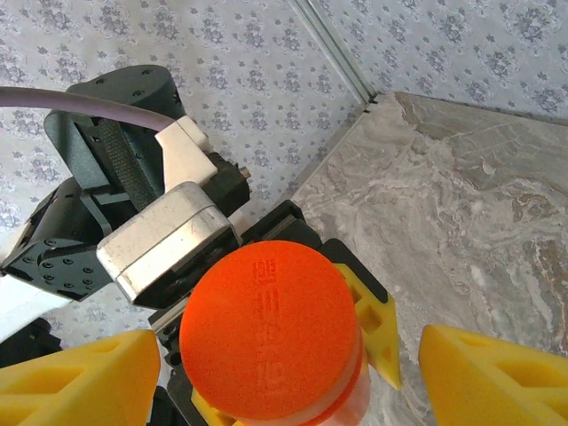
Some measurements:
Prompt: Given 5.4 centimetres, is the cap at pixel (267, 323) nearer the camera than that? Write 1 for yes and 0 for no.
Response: 0

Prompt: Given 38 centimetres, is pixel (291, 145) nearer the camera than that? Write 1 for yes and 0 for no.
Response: 0

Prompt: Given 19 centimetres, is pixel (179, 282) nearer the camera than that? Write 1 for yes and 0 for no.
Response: 1

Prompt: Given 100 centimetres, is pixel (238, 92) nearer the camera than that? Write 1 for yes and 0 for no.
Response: 1

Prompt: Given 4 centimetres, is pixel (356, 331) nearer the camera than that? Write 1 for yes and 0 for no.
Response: 0

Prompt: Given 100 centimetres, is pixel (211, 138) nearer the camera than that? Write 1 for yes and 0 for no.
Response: 1

